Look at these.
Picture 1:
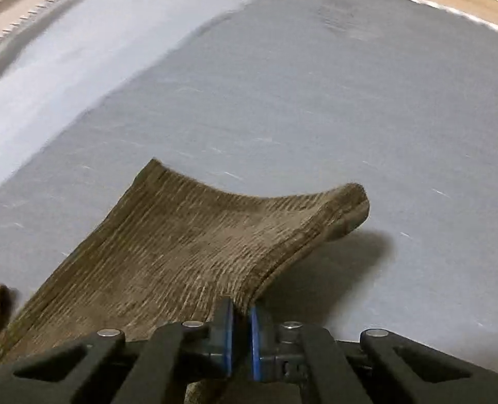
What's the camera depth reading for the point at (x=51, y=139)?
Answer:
0.445 meters
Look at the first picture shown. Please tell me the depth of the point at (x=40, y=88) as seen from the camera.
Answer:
0.550 meters
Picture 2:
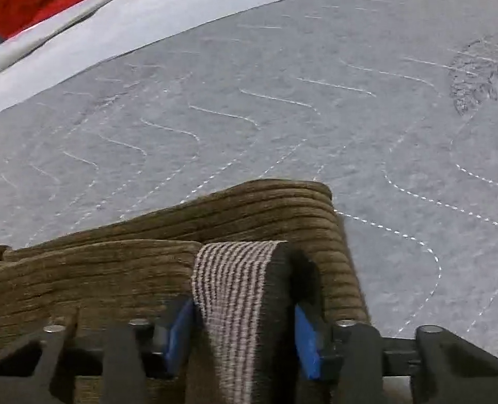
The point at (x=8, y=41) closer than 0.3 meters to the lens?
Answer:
no
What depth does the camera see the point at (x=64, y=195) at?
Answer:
0.271 meters
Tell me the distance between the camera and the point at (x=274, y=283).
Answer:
0.117 meters
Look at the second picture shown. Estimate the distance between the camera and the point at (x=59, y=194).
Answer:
0.275 meters
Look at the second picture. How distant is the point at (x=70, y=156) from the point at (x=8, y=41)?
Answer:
0.601 meters
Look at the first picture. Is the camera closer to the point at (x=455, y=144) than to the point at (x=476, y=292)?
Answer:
no
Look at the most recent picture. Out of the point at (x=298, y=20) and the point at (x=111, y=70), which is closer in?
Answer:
the point at (x=298, y=20)
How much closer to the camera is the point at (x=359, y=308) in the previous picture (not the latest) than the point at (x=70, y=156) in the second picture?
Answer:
0.080 meters
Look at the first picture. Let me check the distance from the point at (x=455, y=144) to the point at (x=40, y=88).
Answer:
0.596 meters
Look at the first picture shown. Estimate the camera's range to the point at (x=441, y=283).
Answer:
0.222 meters
